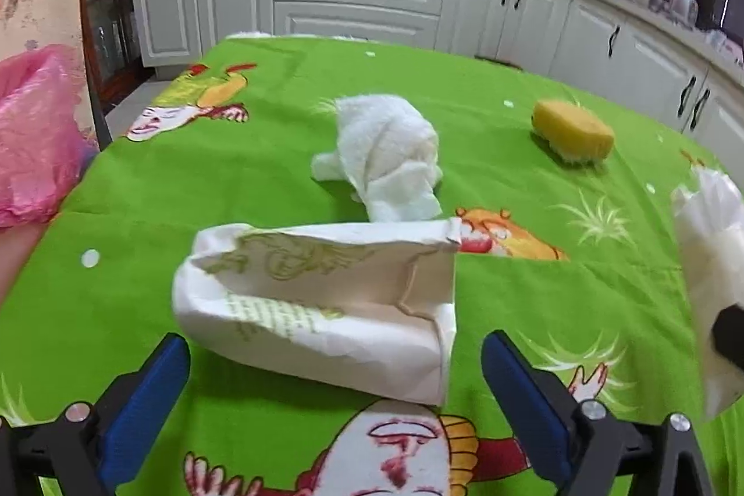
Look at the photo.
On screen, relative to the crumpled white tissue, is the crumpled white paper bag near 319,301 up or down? down
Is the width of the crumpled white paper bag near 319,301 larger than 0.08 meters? nope
